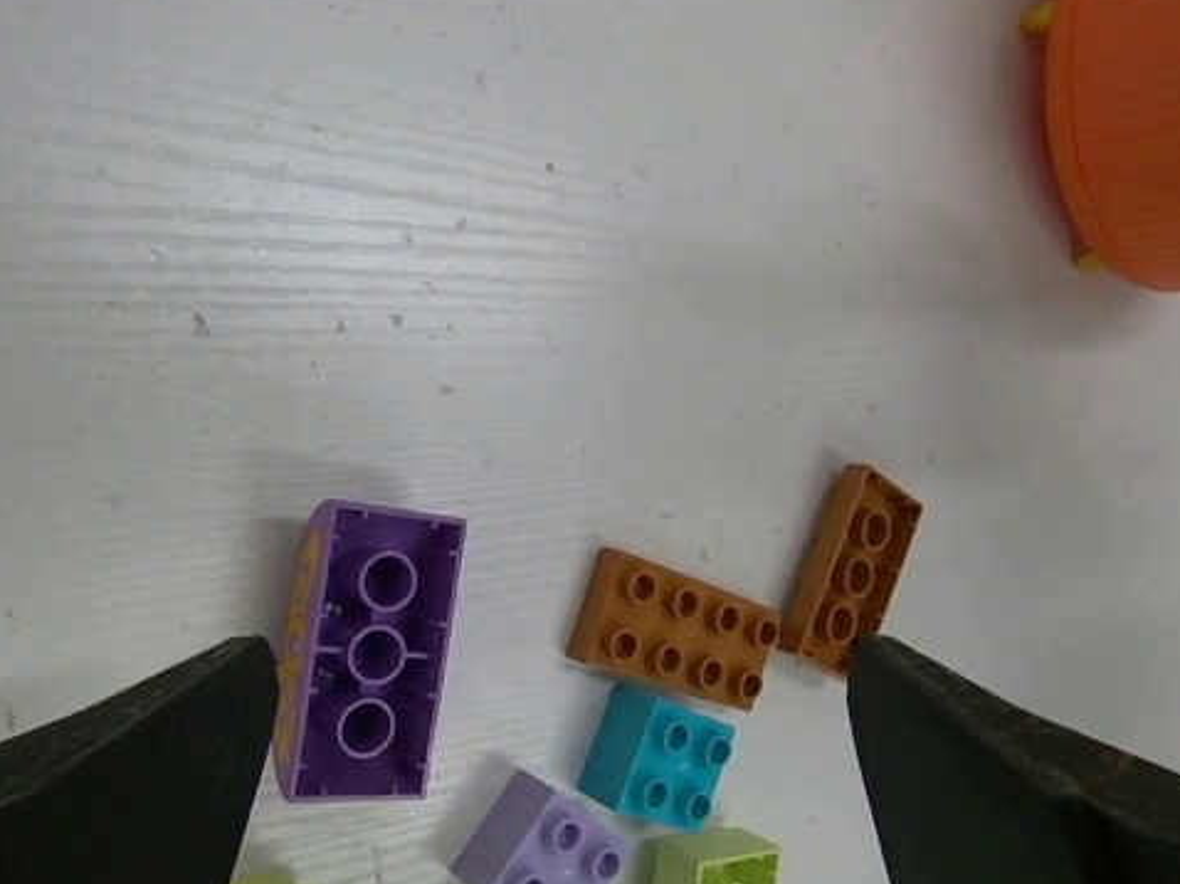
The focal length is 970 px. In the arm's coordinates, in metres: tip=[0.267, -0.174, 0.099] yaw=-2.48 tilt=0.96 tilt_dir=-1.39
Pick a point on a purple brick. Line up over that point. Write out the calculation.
Purple brick: pixel (544, 858)
Where the gripper would land: (388, 609)
Gap right in the image ≈ 0.042 m
Gap up in the image ≈ -0.067 m
Image right, in the arm's axes = (cos(yaw), sin(yaw)) = (cos(-2.48), sin(-2.48)) = (-0.789, -0.614)
Image up, in the arm's axes = (-sin(yaw), cos(yaw)) = (0.614, -0.789)
Move = gap right * image right + gap up * image up = 0.042 * (-0.789, -0.614) + (-0.067) * (0.614, -0.789) = (-0.074, 0.027) m
Goal = tip + move = (0.267, -0.174) + (-0.074, 0.027) = (0.193, -0.147) m
Distance to move = sqrt((-0.074)^2 + 0.027^2) = 0.079 m
Lined up already (within 0.02 m)? 0.079 >= 0.02, so no
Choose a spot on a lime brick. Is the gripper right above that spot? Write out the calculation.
Lime brick: pixel (714, 877)
Where the gripper would land: (388, 609)
Gap right in the image ≈ 0.100 m
Gap up in the image ≈ -0.088 m
Image right, in the arm's axes = (cos(yaw), sin(yaw)) = (cos(-2.48), sin(-2.48)) = (-0.789, -0.614)
Image up, in the arm's axes = (-sin(yaw), cos(yaw)) = (0.614, -0.789)
Move = gap right * image right + gap up * image up = 0.100 * (-0.789, -0.614) + (-0.088) * (0.614, -0.789) = (-0.133, 0.008) m
Goal = tip + move = (0.267, -0.174) + (-0.133, 0.008) = (0.134, -0.166) m
Distance to move = sqrt((-0.133)^2 + 0.008^2) = 0.133 m
Lined up (within 0.02 m)? 0.133 >= 0.02, so no
